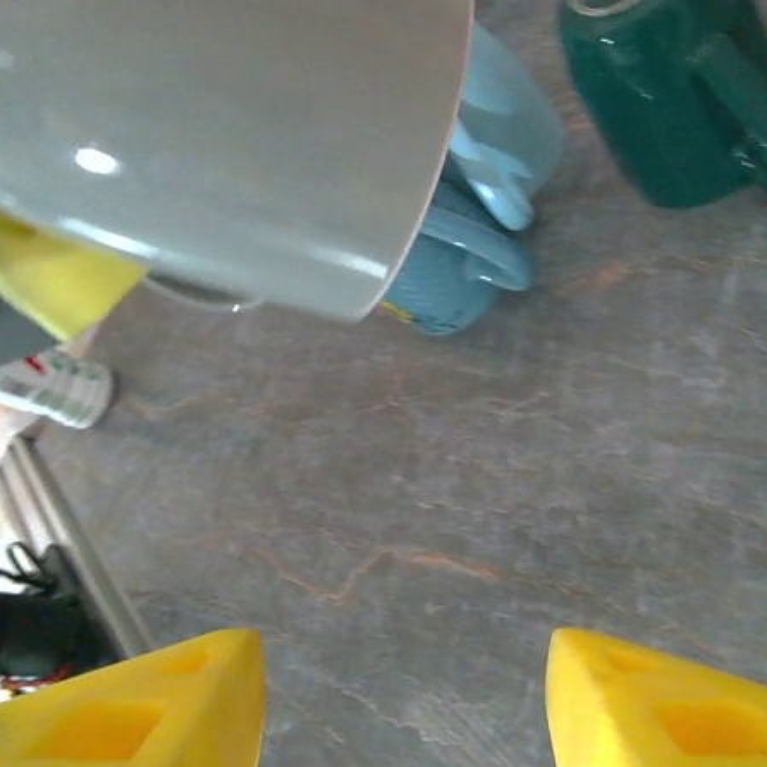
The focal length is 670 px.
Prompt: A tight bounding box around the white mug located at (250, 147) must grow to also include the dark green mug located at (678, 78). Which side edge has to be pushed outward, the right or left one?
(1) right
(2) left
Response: 1

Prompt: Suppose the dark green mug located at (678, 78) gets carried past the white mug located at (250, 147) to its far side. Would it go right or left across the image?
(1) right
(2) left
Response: 2

